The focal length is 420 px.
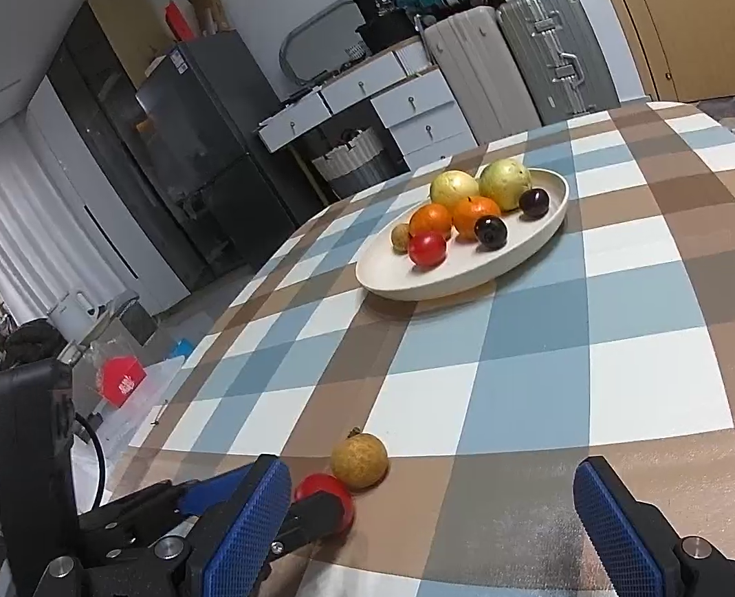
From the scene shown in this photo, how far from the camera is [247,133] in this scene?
7.173ft

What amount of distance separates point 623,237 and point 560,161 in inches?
8.52

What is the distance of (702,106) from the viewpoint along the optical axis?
1486 mm

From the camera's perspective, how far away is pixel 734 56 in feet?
4.265

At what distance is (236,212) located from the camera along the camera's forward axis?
250.5 cm

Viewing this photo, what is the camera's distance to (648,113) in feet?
1.467

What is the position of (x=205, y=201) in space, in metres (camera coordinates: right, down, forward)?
(-1.055, -0.638, 2.544)

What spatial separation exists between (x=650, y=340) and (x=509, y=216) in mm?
210

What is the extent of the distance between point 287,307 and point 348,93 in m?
1.663

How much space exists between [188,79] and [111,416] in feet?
6.083

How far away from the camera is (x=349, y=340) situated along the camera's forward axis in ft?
1.119

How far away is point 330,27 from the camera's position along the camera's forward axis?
205.6 centimetres

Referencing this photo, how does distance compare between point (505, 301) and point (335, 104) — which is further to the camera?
point (335, 104)

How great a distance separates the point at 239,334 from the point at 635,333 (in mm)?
440

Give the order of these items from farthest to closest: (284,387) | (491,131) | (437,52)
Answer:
1. (491,131)
2. (437,52)
3. (284,387)

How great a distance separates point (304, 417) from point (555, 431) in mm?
176

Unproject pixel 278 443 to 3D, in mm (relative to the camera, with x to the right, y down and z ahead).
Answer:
(-64, 99, 279)

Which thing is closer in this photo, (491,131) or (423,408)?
(423,408)

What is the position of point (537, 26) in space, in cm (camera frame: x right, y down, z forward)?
(60.9, -111.4, 133.0)

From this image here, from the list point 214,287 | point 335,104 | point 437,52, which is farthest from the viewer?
point 214,287

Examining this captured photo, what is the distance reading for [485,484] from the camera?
0.552ft

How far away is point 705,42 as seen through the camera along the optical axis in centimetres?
135.5

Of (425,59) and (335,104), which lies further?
(335,104)
